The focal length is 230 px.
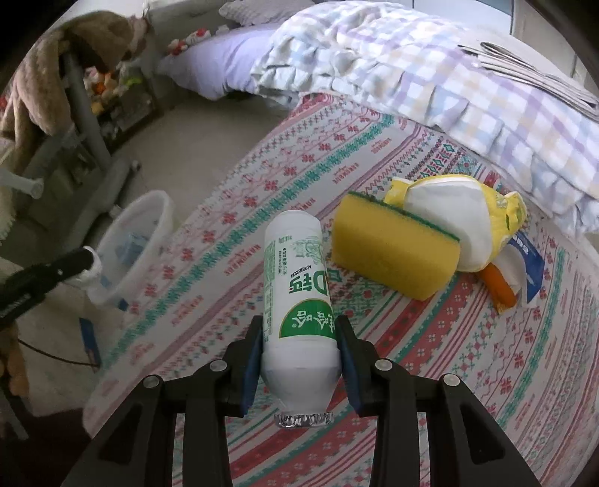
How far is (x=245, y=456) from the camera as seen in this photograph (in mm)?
131

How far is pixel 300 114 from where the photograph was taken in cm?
29.0

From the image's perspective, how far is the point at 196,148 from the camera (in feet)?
2.677

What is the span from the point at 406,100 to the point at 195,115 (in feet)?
3.962

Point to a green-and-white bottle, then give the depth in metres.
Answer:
(296, 285), 0.111 metres

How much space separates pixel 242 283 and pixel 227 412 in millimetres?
136

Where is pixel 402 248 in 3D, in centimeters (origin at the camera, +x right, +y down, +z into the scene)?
(6.0, -0.9, 12.8)

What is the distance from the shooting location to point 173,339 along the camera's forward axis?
0.581 ft

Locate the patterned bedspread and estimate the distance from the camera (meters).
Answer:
(225, 232), 0.217 meters

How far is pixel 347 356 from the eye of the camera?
8.8 centimetres

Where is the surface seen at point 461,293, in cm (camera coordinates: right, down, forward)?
(13.8, 2.5, 16.4)

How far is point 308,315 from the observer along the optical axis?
99mm

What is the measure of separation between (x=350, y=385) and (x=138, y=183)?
1101 millimetres

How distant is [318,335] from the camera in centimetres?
9.5

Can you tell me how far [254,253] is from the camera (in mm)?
203

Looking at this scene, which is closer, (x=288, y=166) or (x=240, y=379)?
(x=240, y=379)

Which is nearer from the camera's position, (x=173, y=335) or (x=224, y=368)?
(x=224, y=368)

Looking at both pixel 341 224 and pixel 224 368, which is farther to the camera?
pixel 341 224

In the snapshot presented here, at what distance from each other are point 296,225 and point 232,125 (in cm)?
97.0
